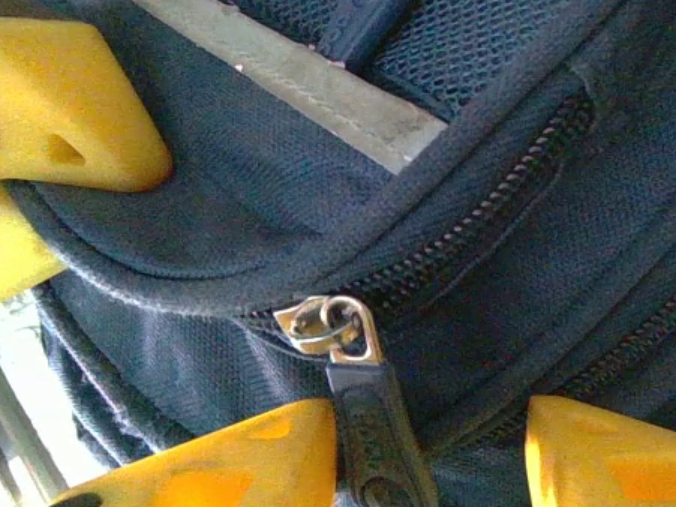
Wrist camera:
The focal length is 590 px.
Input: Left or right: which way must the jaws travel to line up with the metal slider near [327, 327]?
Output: left
